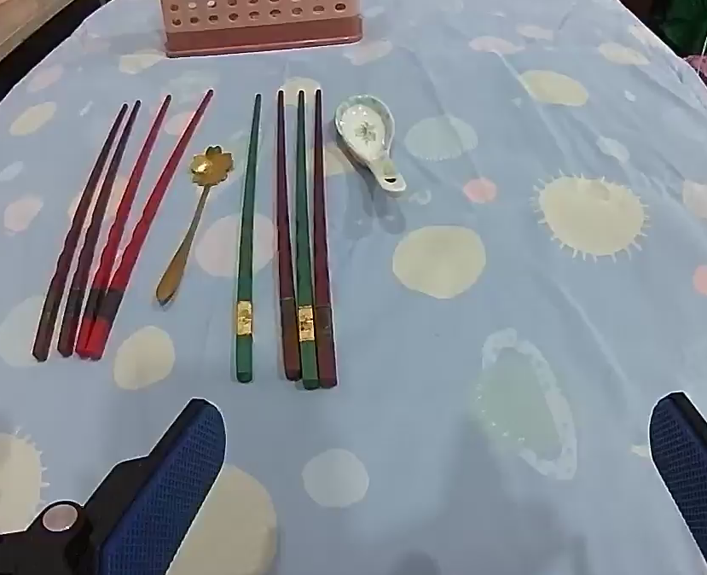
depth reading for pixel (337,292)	25.4 cm
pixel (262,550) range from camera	17.6 cm
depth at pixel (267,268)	26.6 cm
